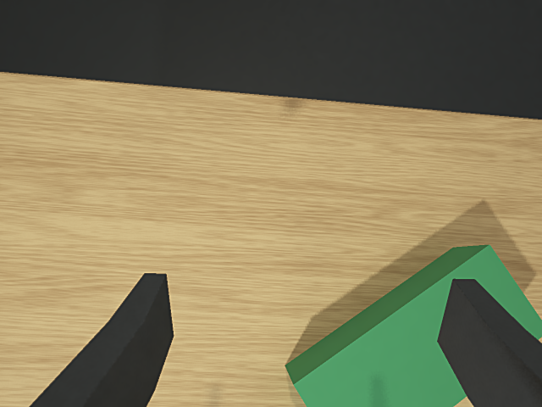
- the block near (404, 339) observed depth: 20 centimetres
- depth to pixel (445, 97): 112 centimetres
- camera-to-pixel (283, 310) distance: 23 centimetres
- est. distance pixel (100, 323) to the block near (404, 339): 17 centimetres
